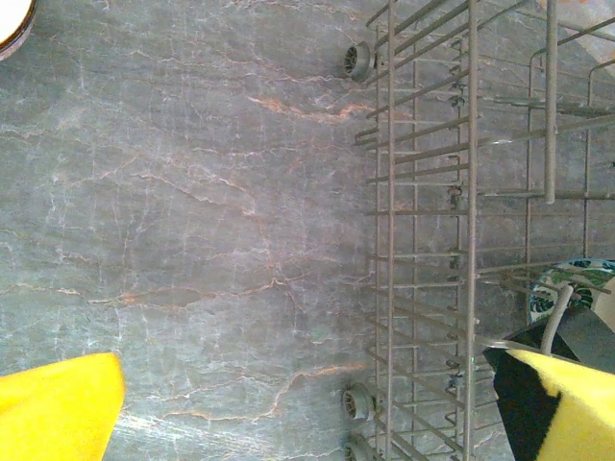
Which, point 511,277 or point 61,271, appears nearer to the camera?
point 61,271

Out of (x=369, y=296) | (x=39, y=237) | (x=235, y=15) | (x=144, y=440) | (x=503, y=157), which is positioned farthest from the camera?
(x=503, y=157)

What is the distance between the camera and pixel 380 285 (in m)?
0.395

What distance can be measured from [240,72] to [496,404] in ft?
1.584

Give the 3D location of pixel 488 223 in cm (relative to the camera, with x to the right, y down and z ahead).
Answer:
(22.6, -1.0, 45.8)

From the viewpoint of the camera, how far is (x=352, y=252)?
383 millimetres

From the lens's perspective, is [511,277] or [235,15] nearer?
[235,15]

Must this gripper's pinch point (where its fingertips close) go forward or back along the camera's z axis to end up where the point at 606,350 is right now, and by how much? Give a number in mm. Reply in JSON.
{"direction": "forward", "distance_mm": 115}

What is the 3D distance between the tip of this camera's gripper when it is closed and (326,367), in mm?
297

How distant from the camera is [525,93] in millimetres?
481

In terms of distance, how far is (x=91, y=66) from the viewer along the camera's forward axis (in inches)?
11.40

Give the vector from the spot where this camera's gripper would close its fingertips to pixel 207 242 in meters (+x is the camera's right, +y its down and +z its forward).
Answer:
(-0.084, -0.025, 0.232)

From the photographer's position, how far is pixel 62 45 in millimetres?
282

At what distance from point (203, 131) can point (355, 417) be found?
11.64 inches

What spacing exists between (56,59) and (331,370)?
0.355m

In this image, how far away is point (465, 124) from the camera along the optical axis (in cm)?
44.1

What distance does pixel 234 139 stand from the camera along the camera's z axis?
0.334 m

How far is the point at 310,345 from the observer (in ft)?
1.202

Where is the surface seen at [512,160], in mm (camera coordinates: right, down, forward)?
(265, -89, 473)

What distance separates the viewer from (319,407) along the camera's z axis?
37.0cm

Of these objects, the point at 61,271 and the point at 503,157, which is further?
the point at 503,157

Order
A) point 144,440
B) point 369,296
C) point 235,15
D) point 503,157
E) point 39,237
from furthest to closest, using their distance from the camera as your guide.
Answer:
1. point 503,157
2. point 369,296
3. point 235,15
4. point 144,440
5. point 39,237

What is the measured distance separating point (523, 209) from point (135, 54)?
46.9cm

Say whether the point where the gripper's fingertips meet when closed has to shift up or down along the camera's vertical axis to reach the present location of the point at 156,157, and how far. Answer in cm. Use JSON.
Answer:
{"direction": "up", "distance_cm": 9.5}

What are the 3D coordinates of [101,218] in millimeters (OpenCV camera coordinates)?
(-157, -10, 294)

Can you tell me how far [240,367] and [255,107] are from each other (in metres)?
0.235

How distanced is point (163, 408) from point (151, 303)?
8.9cm
